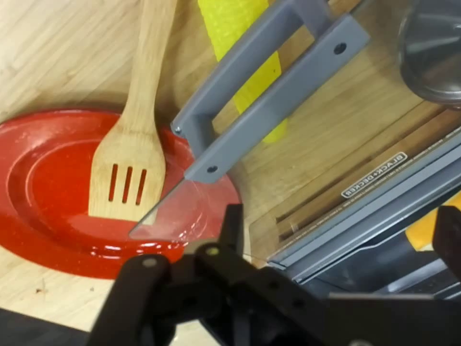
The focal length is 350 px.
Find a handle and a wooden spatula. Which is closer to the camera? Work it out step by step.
Handle: at (341, 37), depth ≈ 16.6 cm
Wooden spatula: at (127, 169), depth ≈ 29.7 cm
Compare the depths: 16.6 < 29.7
Closer: handle
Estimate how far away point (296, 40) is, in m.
0.266
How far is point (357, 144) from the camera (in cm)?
35.7
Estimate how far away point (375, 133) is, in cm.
34.8
